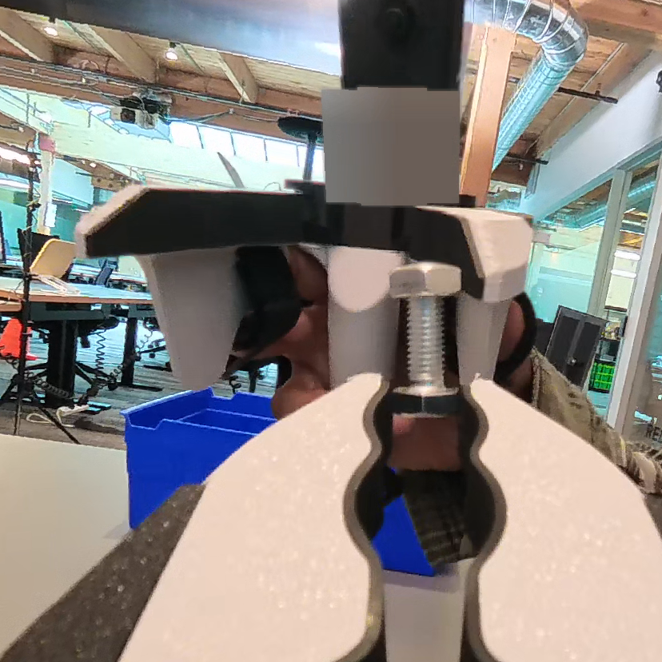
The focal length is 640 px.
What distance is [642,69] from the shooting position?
15.495 ft

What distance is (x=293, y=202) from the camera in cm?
22.0

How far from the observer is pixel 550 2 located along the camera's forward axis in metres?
3.632

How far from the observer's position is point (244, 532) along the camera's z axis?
0.086 metres

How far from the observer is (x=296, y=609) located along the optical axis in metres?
0.073

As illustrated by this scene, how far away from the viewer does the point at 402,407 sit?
0.132 m

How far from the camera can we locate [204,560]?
8.2 centimetres

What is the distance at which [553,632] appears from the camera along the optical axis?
0.216 feet
